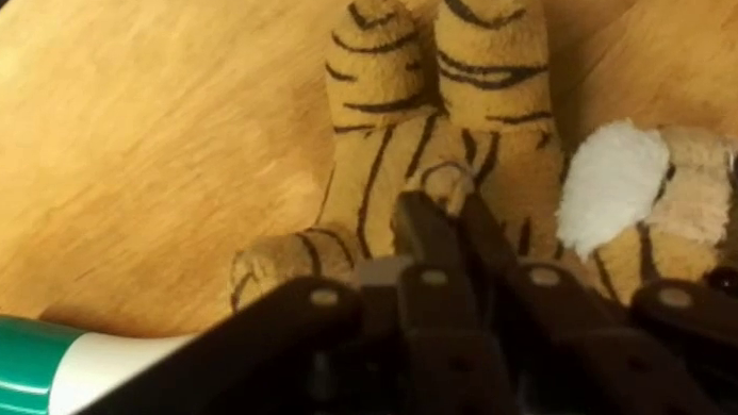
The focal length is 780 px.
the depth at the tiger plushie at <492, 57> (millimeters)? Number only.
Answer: 196
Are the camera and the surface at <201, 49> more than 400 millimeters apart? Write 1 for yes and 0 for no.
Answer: 0
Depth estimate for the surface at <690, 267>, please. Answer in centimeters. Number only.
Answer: 18.2
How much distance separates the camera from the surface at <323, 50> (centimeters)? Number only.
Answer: 25.4
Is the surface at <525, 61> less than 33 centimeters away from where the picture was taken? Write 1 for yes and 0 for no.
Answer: 1
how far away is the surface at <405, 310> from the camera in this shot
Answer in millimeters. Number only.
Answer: 120
